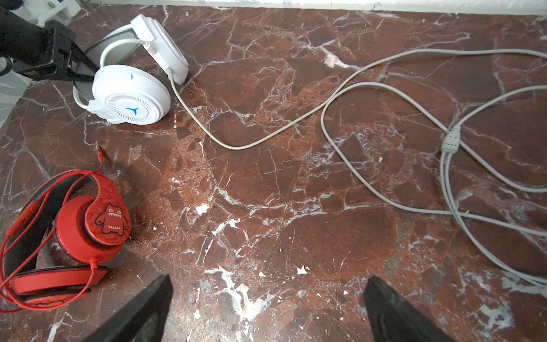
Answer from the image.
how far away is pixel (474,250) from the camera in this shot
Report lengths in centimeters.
Estimated at 21.9 centimeters.
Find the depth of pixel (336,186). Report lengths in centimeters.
Pixel (336,186) sits about 26.1 centimeters away.
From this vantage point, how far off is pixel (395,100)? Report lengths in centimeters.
It's roughly 28.1 centimeters from the lens.
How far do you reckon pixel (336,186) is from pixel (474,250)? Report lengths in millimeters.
I'd say 152 millimeters.
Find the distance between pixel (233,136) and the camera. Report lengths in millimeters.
Its depth is about 309 millimeters.
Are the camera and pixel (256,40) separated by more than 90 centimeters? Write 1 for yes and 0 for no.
0
